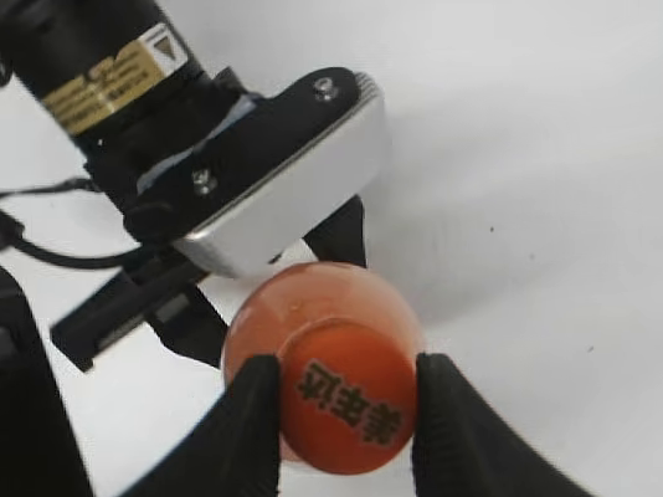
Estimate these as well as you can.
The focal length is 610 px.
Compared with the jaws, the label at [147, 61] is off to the left.
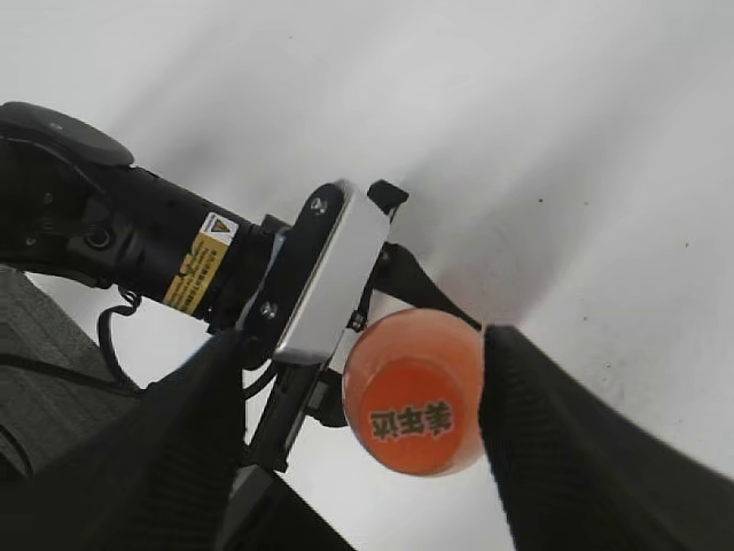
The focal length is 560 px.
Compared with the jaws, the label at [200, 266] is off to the left.
